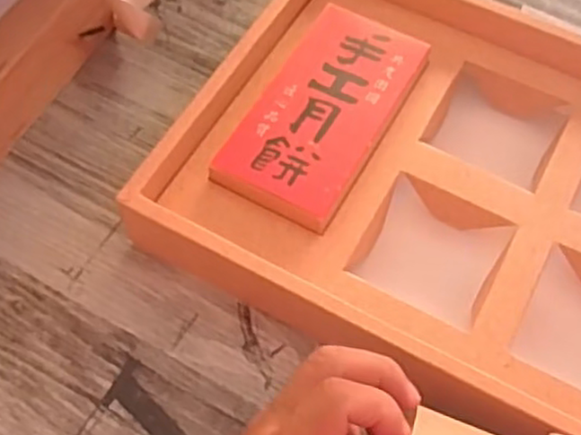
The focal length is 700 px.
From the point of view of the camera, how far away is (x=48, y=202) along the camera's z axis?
0.506 m

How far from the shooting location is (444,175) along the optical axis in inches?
18.94

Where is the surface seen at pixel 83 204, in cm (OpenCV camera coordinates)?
(-14.8, -0.9, 50.5)

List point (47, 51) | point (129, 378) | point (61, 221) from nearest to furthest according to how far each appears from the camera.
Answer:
1. point (129, 378)
2. point (61, 221)
3. point (47, 51)

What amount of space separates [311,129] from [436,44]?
146 mm

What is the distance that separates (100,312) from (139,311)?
0.026 m

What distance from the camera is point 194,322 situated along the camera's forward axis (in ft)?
1.514

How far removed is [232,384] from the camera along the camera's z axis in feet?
1.443

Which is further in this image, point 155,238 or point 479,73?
point 479,73

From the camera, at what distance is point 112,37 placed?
587mm

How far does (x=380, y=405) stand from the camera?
1.021 feet

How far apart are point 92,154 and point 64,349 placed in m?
0.152

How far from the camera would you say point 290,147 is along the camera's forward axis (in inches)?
18.44

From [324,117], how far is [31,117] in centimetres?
22.9

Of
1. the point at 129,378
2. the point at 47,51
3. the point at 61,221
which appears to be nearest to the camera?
the point at 129,378

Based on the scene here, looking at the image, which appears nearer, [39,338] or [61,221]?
[39,338]

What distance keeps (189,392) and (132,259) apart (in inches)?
4.06

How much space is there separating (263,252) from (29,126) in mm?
221

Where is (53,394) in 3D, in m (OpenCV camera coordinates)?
(-0.147, 0.110, 0.434)

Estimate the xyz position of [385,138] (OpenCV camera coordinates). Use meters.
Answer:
(0.066, -0.054, 0.491)

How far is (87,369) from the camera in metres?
0.443

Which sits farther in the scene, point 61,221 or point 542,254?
point 61,221

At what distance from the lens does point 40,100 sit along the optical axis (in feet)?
1.811
